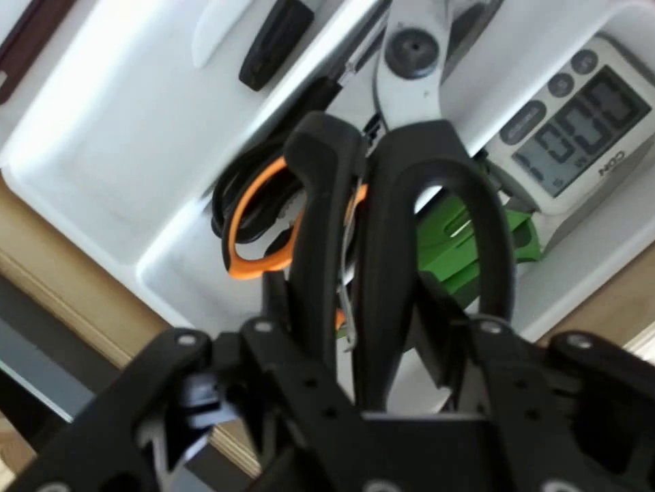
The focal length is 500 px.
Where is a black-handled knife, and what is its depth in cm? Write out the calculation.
Pixel: (278, 44)
Opposite edges: (258, 32), (290, 54)
Size in the image = √((290 - 258)² + (54 - 32)²) = 39 px
Actual size ≈ 2.0 cm
Distance from the camera = focal length · actual size / size in the image = 500 · 2.0 / 39 = 25.6 cm
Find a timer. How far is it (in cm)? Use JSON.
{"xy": [585, 117], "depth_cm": 26.3}
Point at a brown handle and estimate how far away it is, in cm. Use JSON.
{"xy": [21, 51], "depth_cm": 29.2}
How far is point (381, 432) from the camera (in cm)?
9.2
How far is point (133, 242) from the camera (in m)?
0.31
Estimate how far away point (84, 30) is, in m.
0.25
